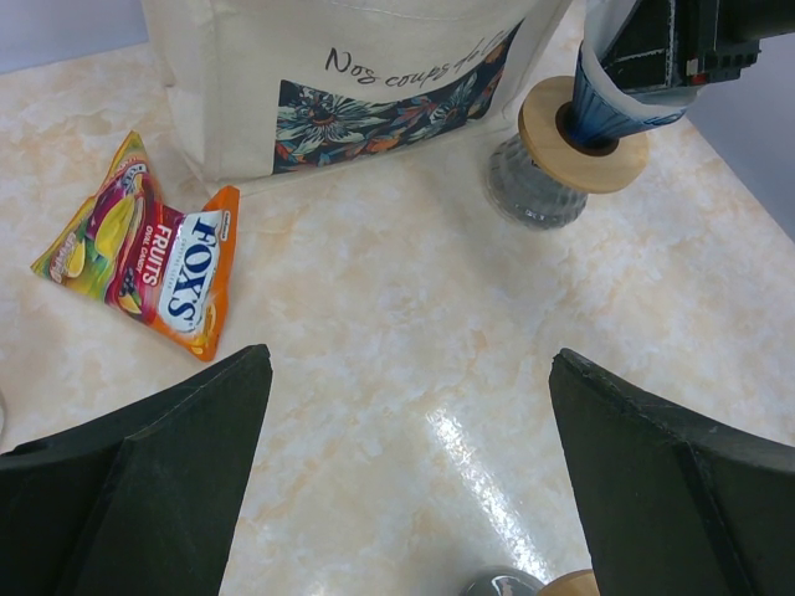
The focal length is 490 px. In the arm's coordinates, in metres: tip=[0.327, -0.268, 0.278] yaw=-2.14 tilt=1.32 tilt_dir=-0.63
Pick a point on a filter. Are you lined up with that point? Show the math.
Filter: at (609, 104)
Spot straight below the gripper: (337, 461)
Offset right in the picture ≈ 0.166 m
Offset up in the picture ≈ 0.229 m
Picture right, in the arm's axes = (cos(yaw), sin(yaw)) = (cos(-2.14), sin(-2.14)) = (-0.539, -0.842)
Picture up, in the arm's axes = (-sin(yaw), cos(yaw)) = (0.842, -0.539)
Move = offset right * picture right + offset up * picture up = 0.166 * (-0.539, -0.842) + 0.229 * (0.842, -0.539) = (0.103, -0.263) m
Goal = tip + move = (0.327, -0.268) + (0.103, -0.263) = (0.430, -0.531) m
Distance to move = sqrt(0.103^2 + (-0.263)^2) = 0.282 m
Lined up (within 0.02 m)? 0.282 >= 0.02, so no
